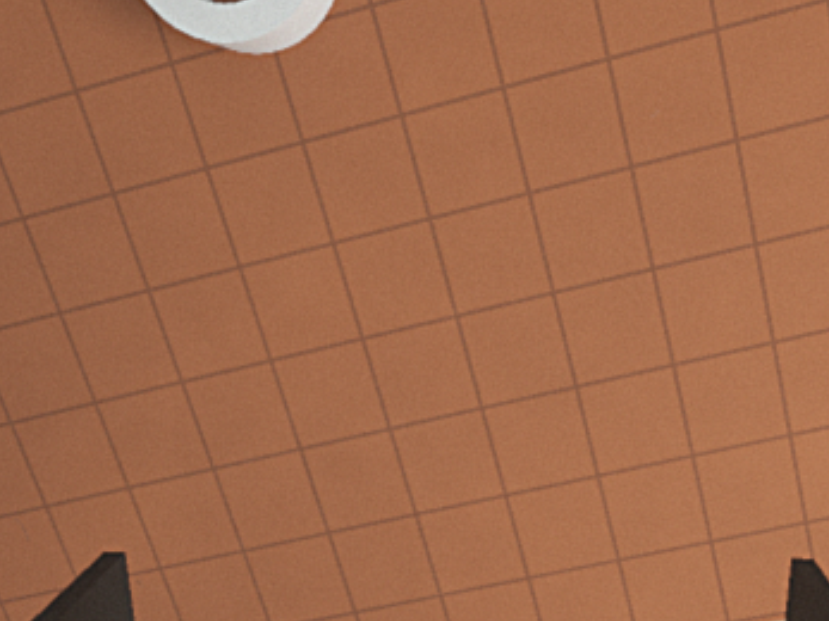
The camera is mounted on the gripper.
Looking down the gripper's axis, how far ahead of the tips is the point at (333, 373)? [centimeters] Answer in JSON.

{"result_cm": 11.3}

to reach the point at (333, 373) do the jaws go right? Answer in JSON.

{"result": false}

